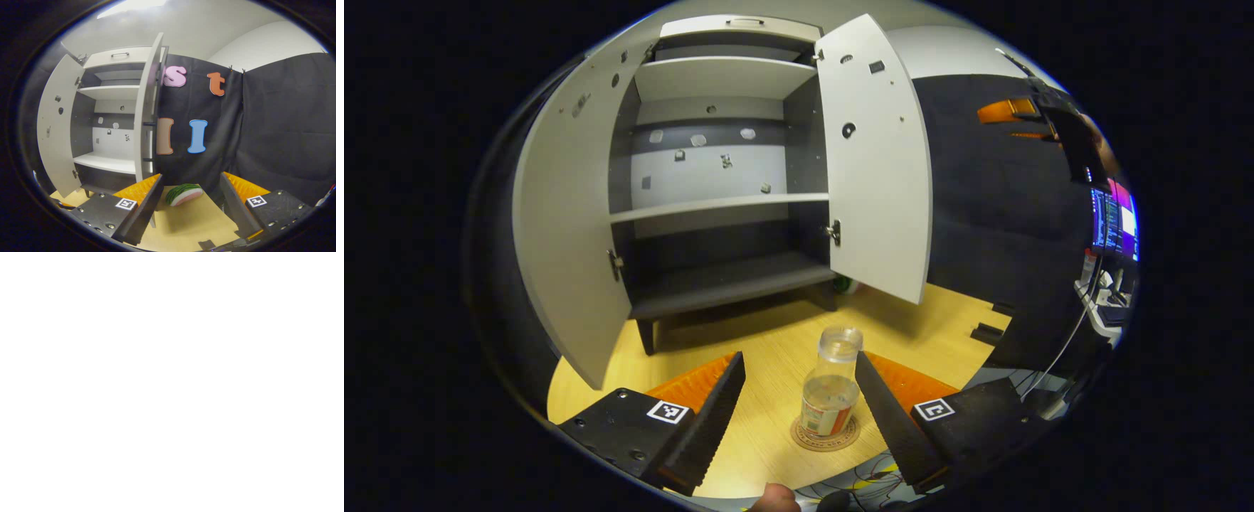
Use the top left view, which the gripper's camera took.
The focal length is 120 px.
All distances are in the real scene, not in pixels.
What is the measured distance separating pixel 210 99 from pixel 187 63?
0.485 metres

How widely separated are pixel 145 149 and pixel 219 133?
816 millimetres

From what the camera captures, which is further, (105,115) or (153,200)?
(105,115)

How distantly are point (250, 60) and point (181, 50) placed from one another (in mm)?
1834

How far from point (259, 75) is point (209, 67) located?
551 millimetres

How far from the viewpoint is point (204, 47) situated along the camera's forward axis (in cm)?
194.6

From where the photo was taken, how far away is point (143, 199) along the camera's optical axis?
0.082 metres

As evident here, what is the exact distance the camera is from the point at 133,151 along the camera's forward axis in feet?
2.567

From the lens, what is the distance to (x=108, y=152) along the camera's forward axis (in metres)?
0.762

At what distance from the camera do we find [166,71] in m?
0.901

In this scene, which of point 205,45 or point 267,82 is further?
point 205,45

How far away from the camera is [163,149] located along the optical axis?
2.914 feet

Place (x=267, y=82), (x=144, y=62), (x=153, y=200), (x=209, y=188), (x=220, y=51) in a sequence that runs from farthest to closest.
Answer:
1. (x=220, y=51)
2. (x=209, y=188)
3. (x=267, y=82)
4. (x=144, y=62)
5. (x=153, y=200)

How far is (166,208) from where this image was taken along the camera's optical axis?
0.569 metres

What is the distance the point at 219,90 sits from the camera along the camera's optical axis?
0.953 m

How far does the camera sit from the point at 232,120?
3.072 ft

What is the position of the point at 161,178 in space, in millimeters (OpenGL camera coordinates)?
(-12, -82, -139)

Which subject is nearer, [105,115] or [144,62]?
[144,62]

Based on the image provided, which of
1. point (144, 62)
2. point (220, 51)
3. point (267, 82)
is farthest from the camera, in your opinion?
point (220, 51)

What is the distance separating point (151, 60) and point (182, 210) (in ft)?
2.915

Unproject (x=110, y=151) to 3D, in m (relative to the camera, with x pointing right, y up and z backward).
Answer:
(-0.452, -0.217, -0.765)

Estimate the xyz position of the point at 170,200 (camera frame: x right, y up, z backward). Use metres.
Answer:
(-0.014, -0.585, -0.622)

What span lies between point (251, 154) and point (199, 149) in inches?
19.96
